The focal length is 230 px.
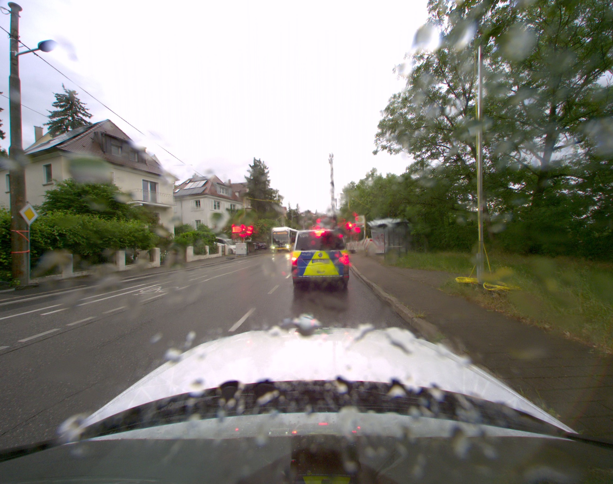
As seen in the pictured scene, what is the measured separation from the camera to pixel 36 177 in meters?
17.6

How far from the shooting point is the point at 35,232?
835cm

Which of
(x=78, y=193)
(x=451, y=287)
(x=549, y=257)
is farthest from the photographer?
(x=78, y=193)

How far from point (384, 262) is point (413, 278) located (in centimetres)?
512

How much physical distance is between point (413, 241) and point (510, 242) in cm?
1089

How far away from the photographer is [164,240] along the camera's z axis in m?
21.4

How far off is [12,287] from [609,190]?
20.4m

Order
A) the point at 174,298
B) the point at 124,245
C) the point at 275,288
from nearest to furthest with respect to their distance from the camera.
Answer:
the point at 174,298, the point at 275,288, the point at 124,245

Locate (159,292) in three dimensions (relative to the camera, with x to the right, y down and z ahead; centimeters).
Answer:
(-464, 157, 702)

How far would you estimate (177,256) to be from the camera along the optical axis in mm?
20402

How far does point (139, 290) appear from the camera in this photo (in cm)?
742

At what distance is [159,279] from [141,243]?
4.82m

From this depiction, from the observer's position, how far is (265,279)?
9.56 metres

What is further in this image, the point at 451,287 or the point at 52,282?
the point at 52,282

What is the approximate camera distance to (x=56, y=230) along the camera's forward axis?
899cm

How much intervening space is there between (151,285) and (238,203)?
35.1 m

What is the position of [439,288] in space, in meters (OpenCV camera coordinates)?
(3.52, 1.29, 6.28)

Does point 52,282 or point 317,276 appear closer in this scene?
point 317,276

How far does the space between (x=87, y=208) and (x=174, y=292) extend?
11.5 metres

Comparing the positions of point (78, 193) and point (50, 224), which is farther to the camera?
point (78, 193)

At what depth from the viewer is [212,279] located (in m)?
9.28

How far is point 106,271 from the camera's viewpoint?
1095 cm

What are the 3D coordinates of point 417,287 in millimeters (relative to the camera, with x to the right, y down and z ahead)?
(3057, 1319, 6559)
